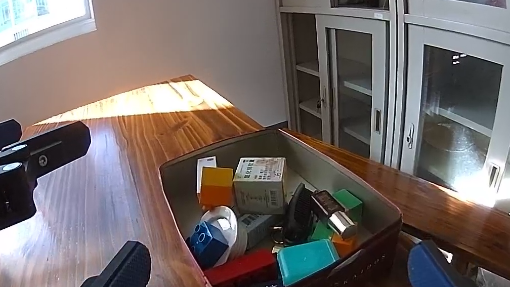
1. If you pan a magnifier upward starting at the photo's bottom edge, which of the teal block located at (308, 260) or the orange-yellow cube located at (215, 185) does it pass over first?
The teal block.
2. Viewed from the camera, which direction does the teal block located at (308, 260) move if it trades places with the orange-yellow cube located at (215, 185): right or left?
Left.
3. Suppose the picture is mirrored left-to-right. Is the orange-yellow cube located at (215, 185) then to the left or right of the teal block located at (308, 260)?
Right.
